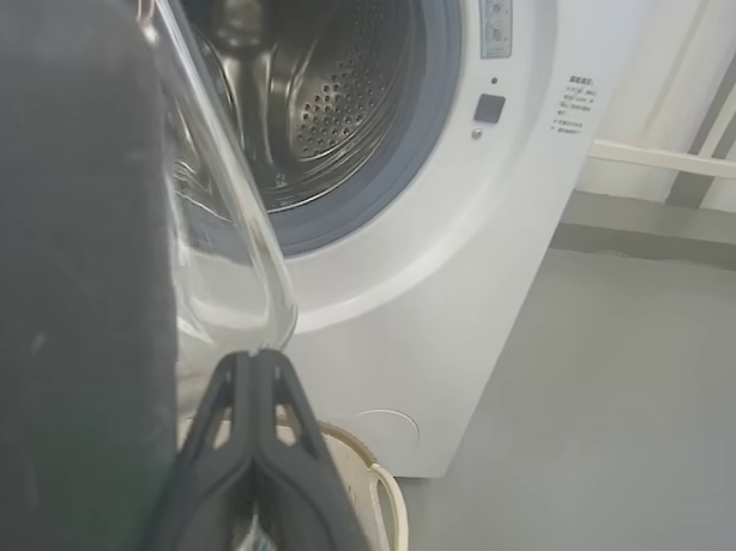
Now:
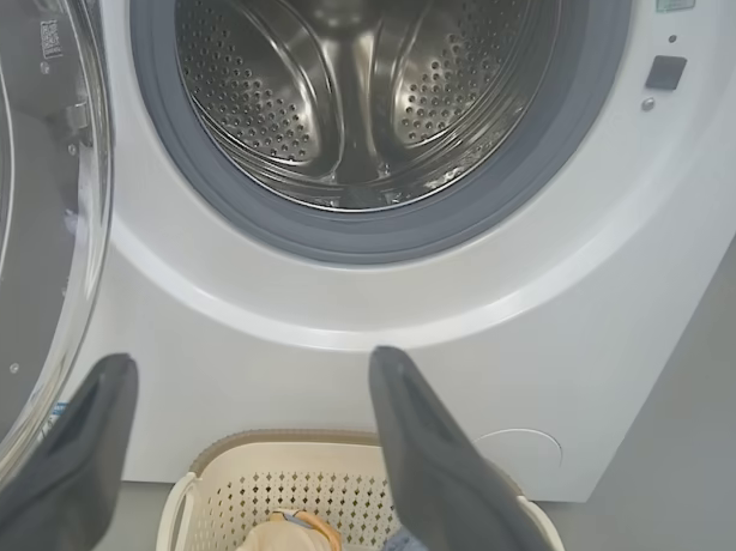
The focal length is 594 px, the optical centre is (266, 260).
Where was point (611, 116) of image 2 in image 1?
[447, 142]
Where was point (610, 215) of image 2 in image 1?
[450, 224]
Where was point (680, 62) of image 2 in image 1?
[500, 100]
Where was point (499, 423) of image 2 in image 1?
[363, 405]
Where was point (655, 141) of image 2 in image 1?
[483, 164]
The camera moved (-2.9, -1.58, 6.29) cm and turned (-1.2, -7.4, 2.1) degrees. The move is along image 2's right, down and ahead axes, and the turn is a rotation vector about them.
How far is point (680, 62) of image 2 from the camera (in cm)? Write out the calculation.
Match in image 1: (500, 100)
Lens distortion: too large to triangulate
Estimated depth ~ 38.2 cm
